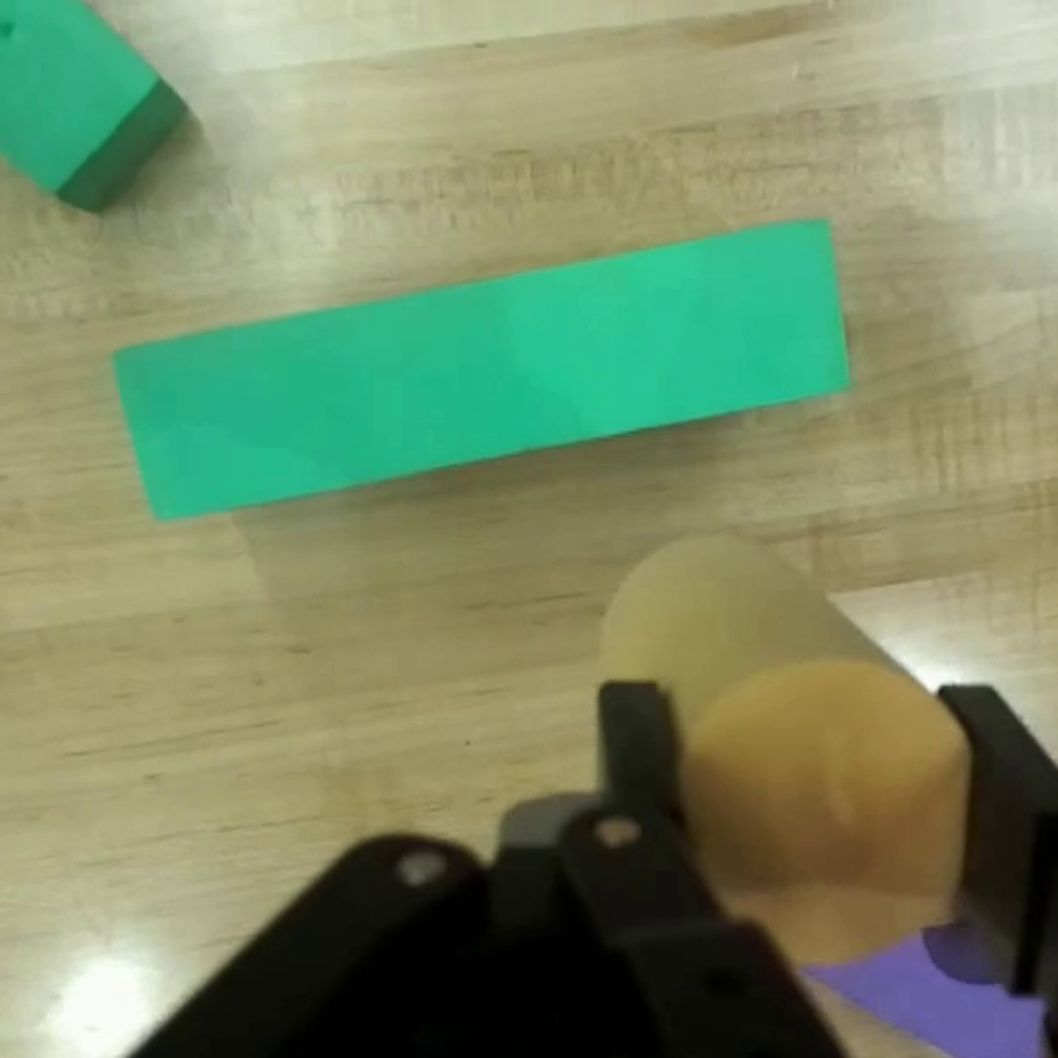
how long the long green arch block located at (485, 371) is? [centimetres] Roughly is fine. Number only. Answer: 15
gripper aperture needed for the long green arch block located at (485, 371)? [centimetres] Roughly is fine. Number only. Answer: 4
Where along the depth axis is the orange cylinder located at (827, 817), counting from the camera? [centimetres] Roughly is fine. Number only. Answer: 15
Tell me the distance from the viewpoint to the long green arch block located at (485, 371). [centimetres] Roughly is fine. Number only. Answer: 27
Camera-to-purple block located at (944, 1011) range? [centimetres] Roughly is fine. Number only. Answer: 35
